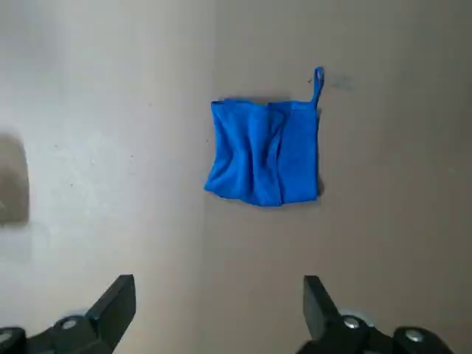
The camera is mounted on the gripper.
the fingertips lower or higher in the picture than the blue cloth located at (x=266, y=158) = lower
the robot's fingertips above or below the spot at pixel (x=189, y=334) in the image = above
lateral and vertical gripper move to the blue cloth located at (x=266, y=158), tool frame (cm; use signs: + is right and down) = (+5, -5)
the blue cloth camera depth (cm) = 40
